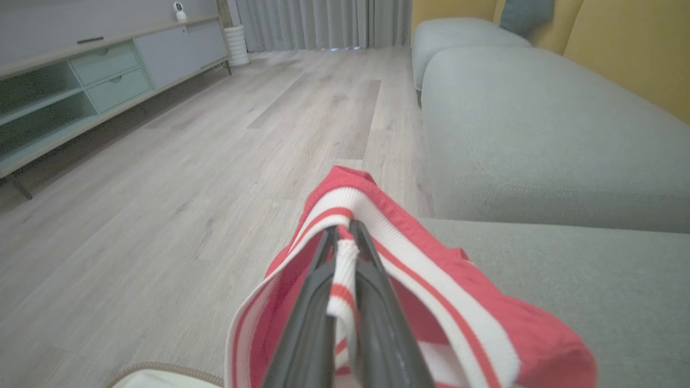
1. In this picture, how far from the camera is the spot at pixel [228, 137] in meters? Answer in a sentence.
It's about 1.478 m away.
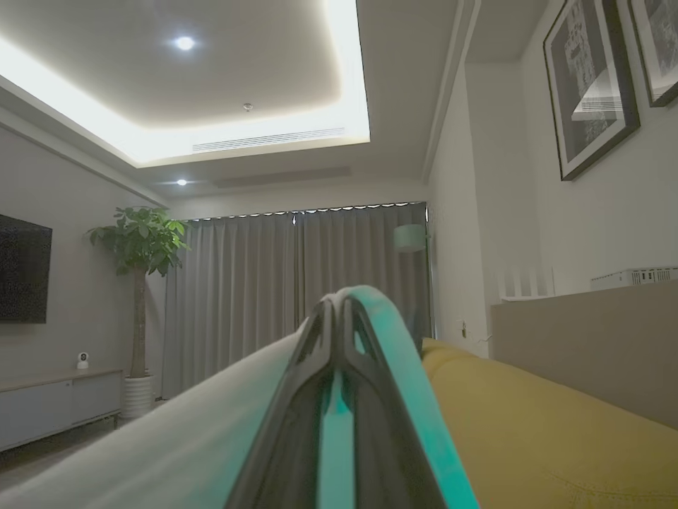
2. In this picture, how far from the camera is the plant at pixel [140, 241] in meters? Answer in a sentence.
It's about 3.297 m away.
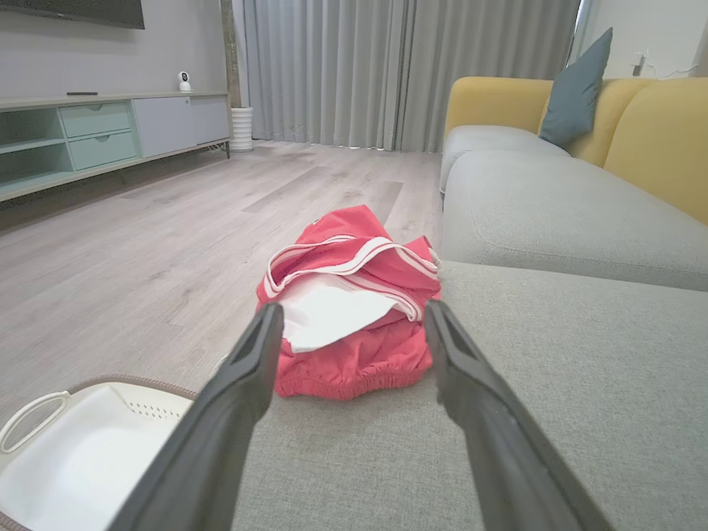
3. In this picture, how far from the camera is the spot at pixel [119, 294] in meters? Answer in a sentence.
It's about 1.081 m away.
